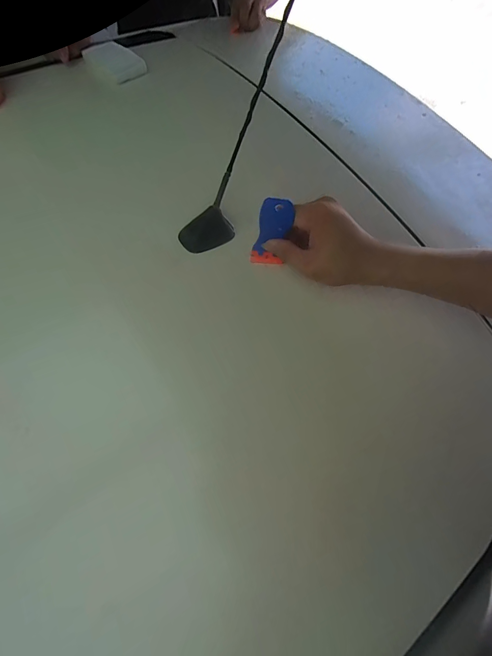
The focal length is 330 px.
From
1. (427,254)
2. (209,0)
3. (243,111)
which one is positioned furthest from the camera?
(209,0)

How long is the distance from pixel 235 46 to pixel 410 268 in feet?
2.035

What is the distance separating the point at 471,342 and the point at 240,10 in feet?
2.345

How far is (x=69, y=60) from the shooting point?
0.547 meters

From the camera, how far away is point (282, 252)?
36.9cm

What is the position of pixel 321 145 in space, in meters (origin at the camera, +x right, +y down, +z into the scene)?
(0.115, -0.278, 0.498)

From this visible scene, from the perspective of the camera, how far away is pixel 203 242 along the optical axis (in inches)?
15.92

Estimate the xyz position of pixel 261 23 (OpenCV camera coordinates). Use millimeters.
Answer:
(30, -611, 655)

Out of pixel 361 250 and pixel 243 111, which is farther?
pixel 243 111

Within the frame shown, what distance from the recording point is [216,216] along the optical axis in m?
0.395

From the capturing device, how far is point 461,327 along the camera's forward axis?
1.385 feet

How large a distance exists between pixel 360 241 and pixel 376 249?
0.059 feet

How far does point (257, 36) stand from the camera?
0.662m

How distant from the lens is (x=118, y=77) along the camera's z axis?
0.523 m

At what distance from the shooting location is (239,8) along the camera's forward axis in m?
0.615

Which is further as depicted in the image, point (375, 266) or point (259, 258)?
point (259, 258)

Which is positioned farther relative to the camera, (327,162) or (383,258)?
(327,162)

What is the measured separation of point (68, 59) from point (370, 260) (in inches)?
23.87

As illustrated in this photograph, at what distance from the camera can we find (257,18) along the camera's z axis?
2.125 feet

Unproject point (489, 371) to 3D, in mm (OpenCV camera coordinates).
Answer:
(308, 54, 413)

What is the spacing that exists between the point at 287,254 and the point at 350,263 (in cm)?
6.9

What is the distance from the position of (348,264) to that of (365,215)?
0.536 ft

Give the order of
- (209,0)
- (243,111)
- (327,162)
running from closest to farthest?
(327,162)
(243,111)
(209,0)
